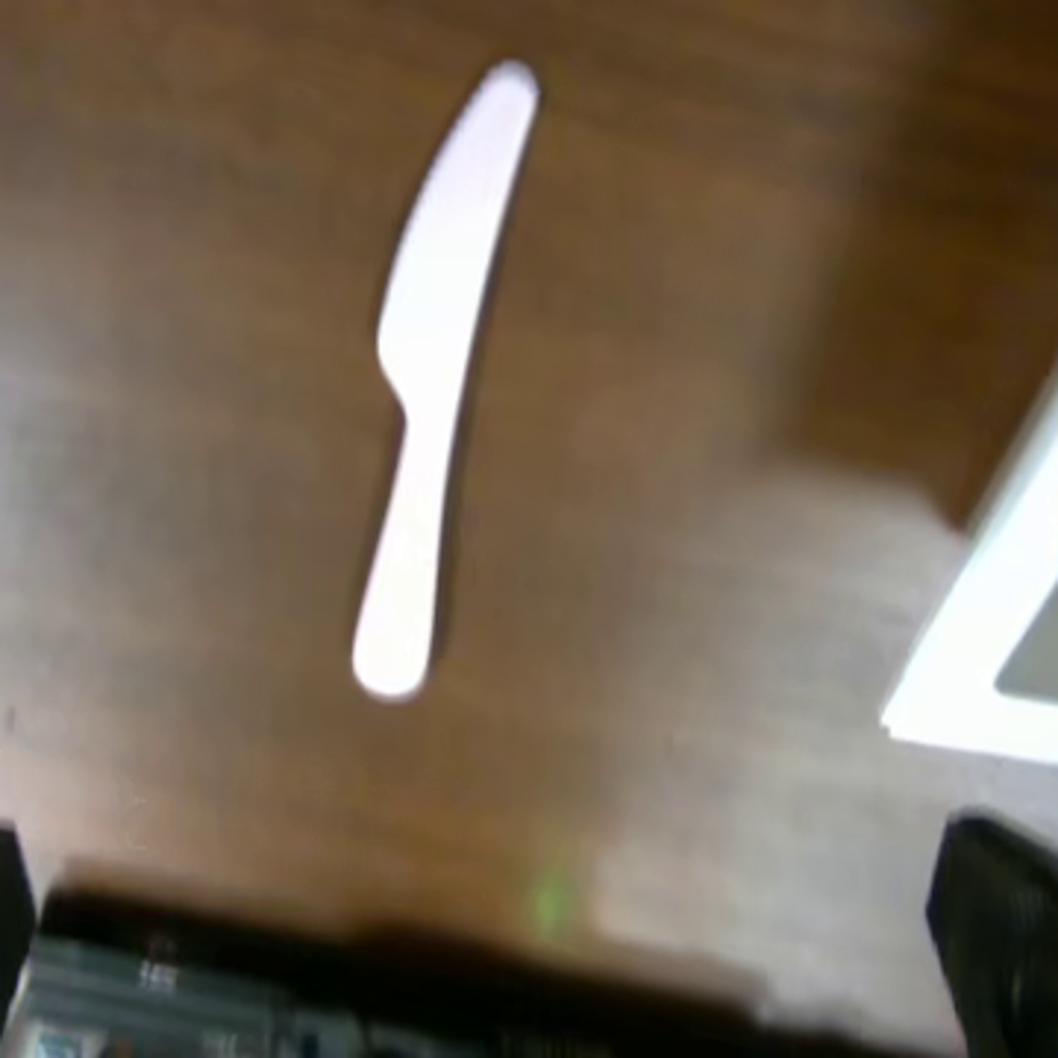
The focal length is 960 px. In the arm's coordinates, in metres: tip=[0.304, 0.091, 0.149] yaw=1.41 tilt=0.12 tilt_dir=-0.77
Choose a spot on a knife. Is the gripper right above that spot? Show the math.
Knife: at (448, 239)
Spot straight below the gripper: (531, 328)
Gap right in the image ≈ -0.020 m
Gap up in the image ≈ 0.021 m
Image right, in the arm's axes = (cos(yaw), sin(yaw)) = (cos(1.41), sin(1.41)) = (0.160, 0.987)
Image up, in the arm's axes = (-sin(yaw), cos(yaw)) = (-0.987, 0.160)
Move = gap right * image right + gap up * image up = -0.020 * (0.160, 0.987) + 0.021 * (-0.987, 0.160) = (-0.024, -0.016) m
Goal = tip + move = (0.304, 0.091) + (-0.024, -0.016) = (0.280, 0.075) m
Length of the move = sqrt((-0.024)^2 + (-0.016)^2) = 0.029 m
Lined up (within 0.02 m)? 0.029 >= 0.02, so no
